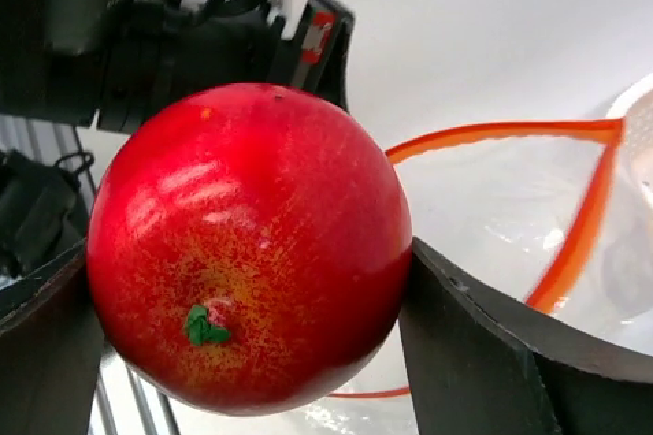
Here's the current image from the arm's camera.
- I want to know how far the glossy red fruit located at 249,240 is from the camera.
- Around 101 mm
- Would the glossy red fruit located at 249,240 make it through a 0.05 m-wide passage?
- No
